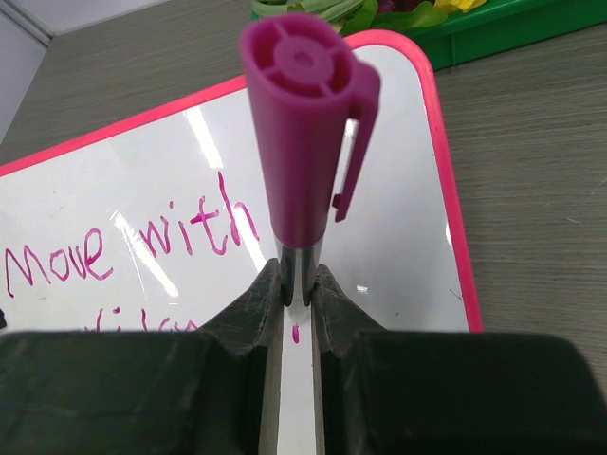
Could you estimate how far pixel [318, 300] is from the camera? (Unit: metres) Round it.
0.10 m
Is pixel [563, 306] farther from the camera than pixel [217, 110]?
Yes
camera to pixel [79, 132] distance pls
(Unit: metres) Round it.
0.55 m
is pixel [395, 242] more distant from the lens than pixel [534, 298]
No
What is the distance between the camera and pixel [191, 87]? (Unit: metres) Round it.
0.48 m
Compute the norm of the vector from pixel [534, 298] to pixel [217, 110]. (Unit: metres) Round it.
0.23 m
